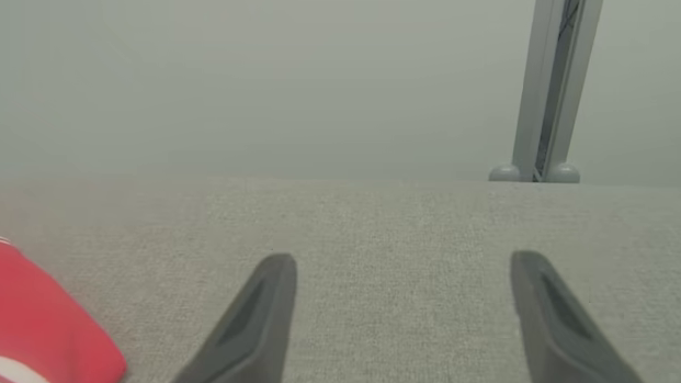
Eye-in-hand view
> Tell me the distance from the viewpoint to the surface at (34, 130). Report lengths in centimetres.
Roughly 72.9 centimetres
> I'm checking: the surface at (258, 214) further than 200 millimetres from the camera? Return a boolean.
True
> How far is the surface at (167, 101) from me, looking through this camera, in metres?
Roughly 0.682 metres
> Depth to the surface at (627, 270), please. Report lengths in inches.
Roughly 10.5 inches
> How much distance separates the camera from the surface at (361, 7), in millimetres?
Roughly 593 millimetres
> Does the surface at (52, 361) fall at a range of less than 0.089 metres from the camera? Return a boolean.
False
